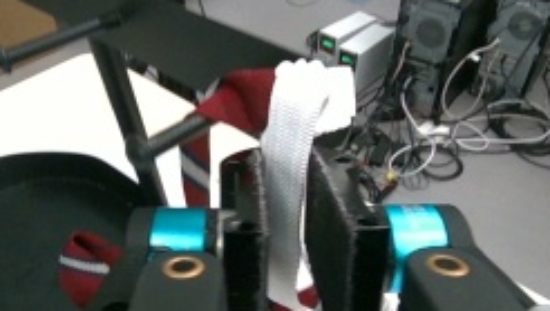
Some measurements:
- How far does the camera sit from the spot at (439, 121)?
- 1511 mm.
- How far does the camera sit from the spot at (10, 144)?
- 399 mm.
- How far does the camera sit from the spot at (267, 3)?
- 2192 mm.
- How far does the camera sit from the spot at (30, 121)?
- 427 mm.
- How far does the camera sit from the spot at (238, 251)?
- 76 mm.
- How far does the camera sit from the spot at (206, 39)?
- 134 mm.
